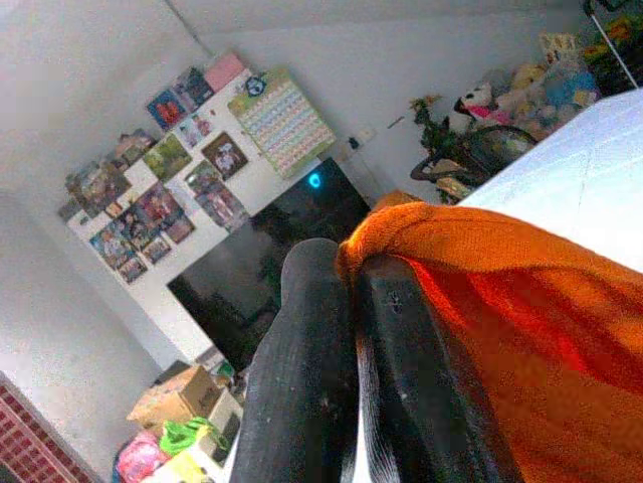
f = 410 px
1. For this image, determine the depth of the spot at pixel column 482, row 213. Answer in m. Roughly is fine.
0.10
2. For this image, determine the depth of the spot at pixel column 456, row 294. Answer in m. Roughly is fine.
0.10
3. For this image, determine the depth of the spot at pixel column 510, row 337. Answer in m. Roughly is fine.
0.10
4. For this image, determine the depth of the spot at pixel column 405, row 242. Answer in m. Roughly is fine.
0.09
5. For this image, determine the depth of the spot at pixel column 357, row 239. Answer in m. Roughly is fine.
0.09
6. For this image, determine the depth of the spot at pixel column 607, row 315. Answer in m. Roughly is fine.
0.11
